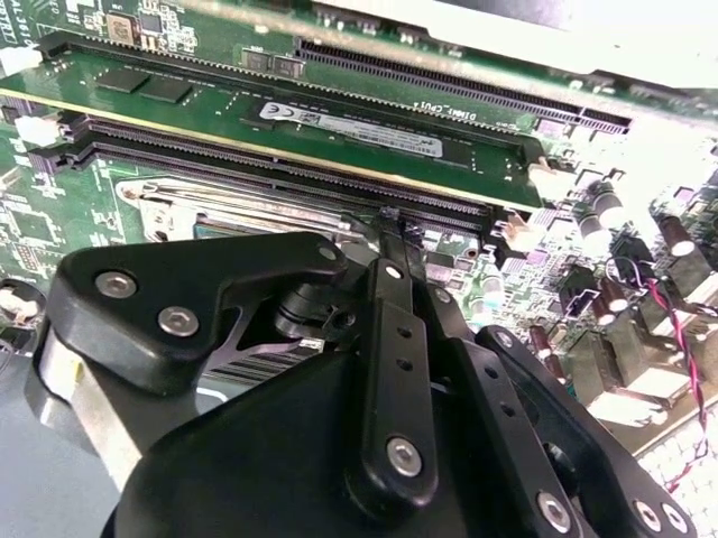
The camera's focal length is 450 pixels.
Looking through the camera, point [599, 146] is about 12.8 cm away.
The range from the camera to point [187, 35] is 12.0 cm.
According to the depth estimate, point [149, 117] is 10.5 cm from the camera.
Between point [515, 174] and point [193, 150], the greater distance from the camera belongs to point [193, 150].
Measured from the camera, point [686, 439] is 15.4 cm away.
